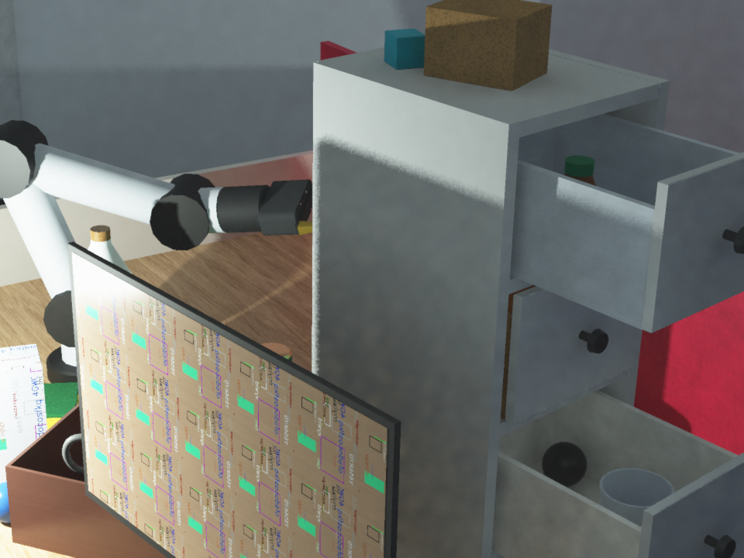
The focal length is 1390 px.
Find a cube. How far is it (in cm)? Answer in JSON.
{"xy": [404, 49], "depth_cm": 151.8}
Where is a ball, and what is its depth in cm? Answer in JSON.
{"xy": [564, 463], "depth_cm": 166.0}
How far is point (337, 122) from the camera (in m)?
1.540
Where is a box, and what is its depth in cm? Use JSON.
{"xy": [487, 42], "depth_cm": 145.1}
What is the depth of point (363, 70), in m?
1.519
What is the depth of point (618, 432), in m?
1.650
